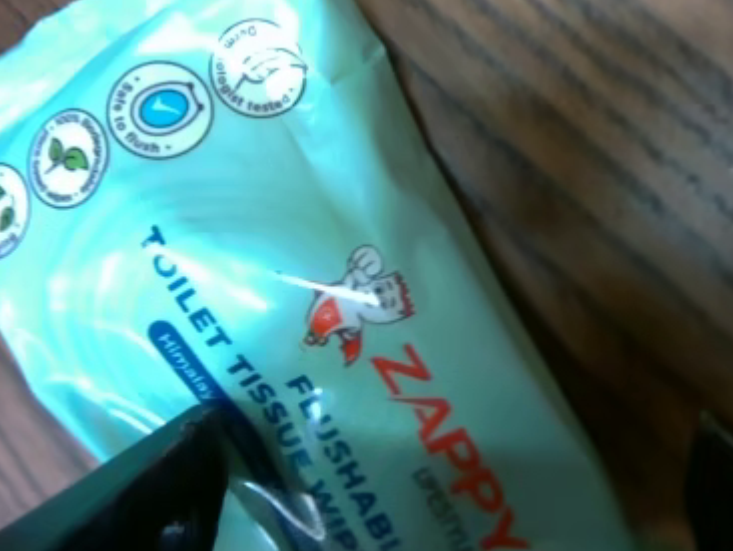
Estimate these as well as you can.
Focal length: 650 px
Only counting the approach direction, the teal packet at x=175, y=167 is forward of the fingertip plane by 14 millimetres.
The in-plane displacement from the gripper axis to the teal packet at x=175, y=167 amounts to 39 millimetres left and 38 millimetres up.
